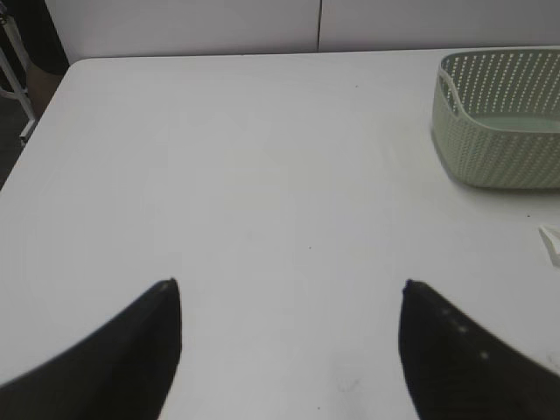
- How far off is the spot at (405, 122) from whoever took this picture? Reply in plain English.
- From where the picture was taken, the spot at (405, 122) is about 0.564 metres away.
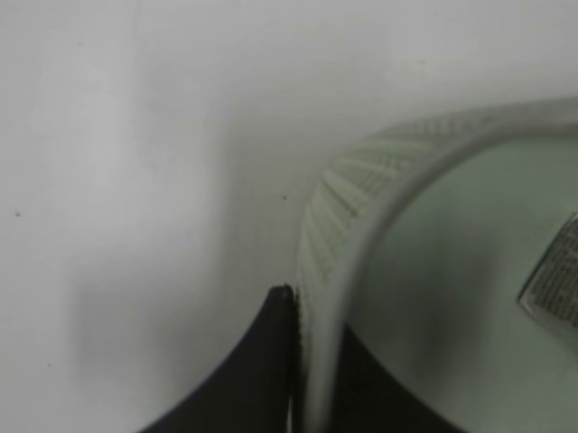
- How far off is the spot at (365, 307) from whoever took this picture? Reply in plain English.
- From where the picture was taken, the spot at (365, 307) is about 0.175 metres away.
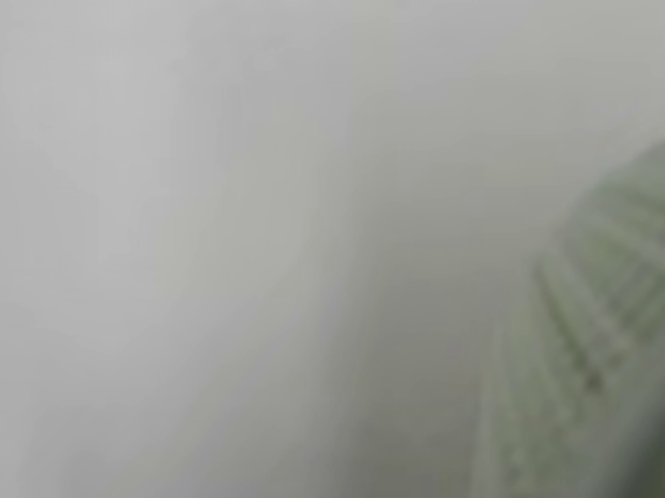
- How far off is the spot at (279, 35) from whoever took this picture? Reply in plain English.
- From where the picture was taken, the spot at (279, 35) is about 0.207 metres away.
